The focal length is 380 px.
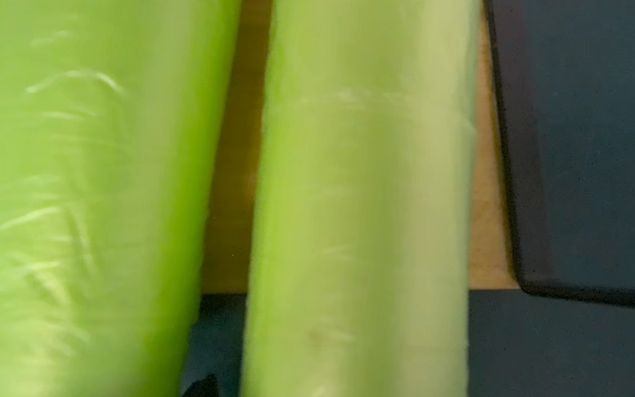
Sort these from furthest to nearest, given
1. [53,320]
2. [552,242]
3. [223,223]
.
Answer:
[552,242] > [223,223] > [53,320]

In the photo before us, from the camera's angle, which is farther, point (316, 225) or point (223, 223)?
point (223, 223)

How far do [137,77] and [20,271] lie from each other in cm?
3.7

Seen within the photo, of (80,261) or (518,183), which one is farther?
(518,183)

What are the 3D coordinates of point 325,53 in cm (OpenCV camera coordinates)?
(0.2, -2.7, 7.4)

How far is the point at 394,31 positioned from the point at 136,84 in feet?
0.165

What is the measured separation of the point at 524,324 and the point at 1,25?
156 mm

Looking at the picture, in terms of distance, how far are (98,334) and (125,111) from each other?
1.43 inches

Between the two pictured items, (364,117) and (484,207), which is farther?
(484,207)

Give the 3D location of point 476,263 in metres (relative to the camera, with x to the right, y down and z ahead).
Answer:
(0.049, 0.019, 0.118)

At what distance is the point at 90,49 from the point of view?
0.220 ft

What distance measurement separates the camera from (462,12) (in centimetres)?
8.3

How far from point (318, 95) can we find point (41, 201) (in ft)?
0.169

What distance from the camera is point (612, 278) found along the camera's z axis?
5.26 inches

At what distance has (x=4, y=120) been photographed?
0.210ft

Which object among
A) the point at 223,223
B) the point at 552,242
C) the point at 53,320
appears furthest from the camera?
the point at 552,242

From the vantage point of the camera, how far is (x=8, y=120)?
64mm

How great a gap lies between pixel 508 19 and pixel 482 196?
65 mm

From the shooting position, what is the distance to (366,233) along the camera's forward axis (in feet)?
0.219

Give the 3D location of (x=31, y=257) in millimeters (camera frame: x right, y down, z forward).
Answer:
(-47, 9, 61)

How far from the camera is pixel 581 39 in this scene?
148 mm

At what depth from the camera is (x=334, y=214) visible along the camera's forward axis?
68 mm

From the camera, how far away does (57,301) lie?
6.1 centimetres
